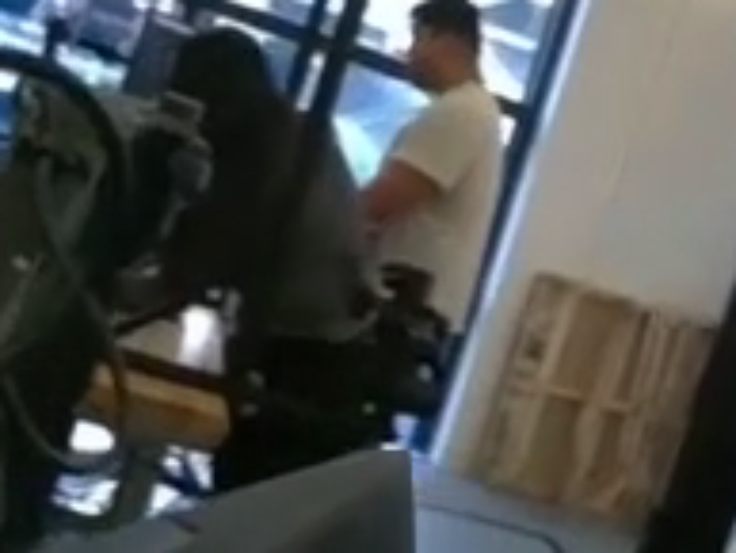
What's the depth to pixel [657, 352]? I need it in m.
5.10 m
Report the depth value at pixel [184, 398]. I need it in m.
1.94 m
Let me know the depth of pixel [547, 535]. I need it in m.
4.79 m
which is deeper pixel [592, 368] or pixel [726, 402]
Pixel [592, 368]
